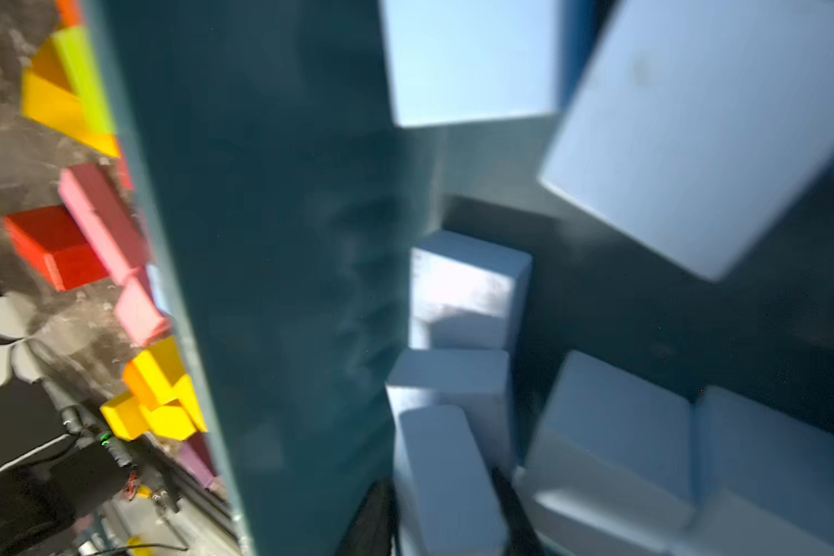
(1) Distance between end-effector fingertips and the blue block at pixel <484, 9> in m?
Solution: 0.098 metres.
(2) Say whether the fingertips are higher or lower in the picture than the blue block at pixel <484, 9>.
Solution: Lower.
